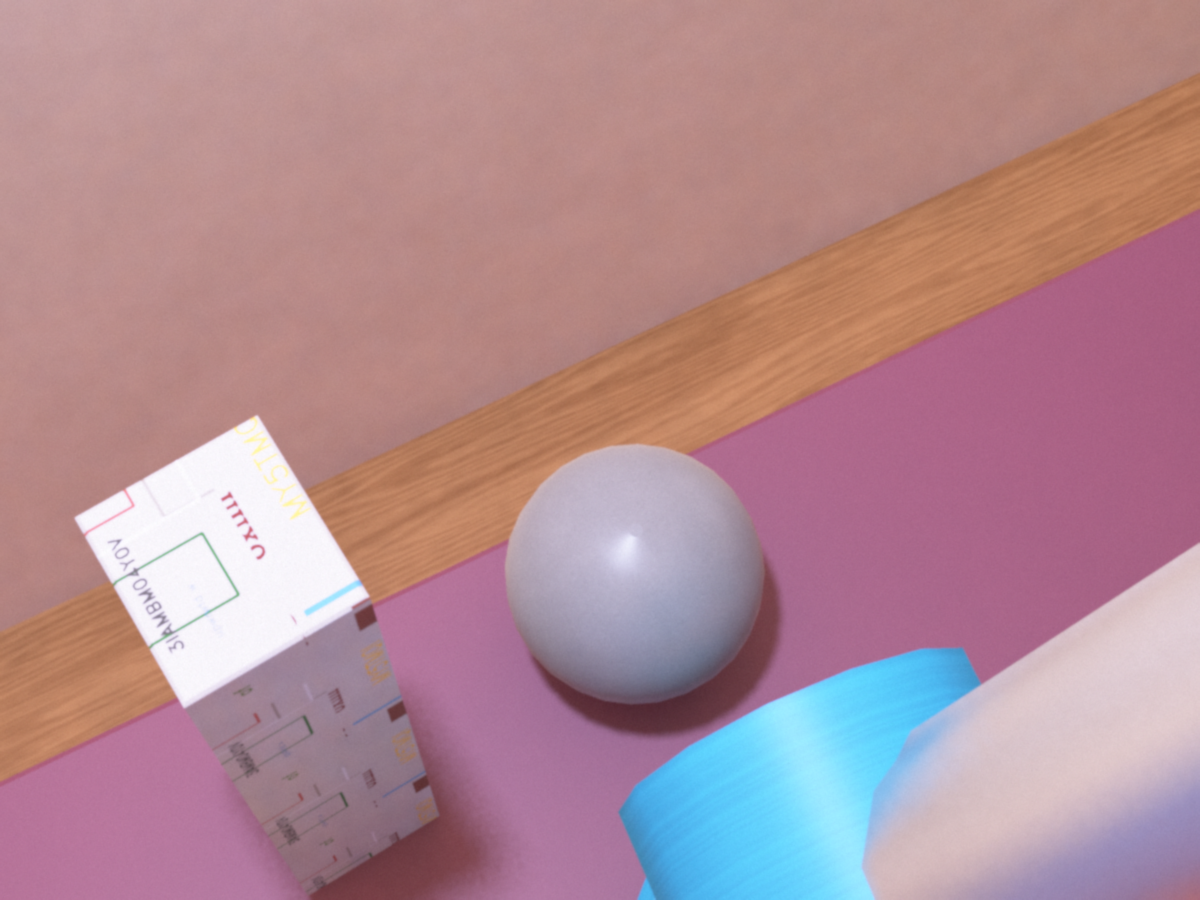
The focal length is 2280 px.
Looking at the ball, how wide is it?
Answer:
about 0.065 metres
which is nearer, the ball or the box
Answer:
the box
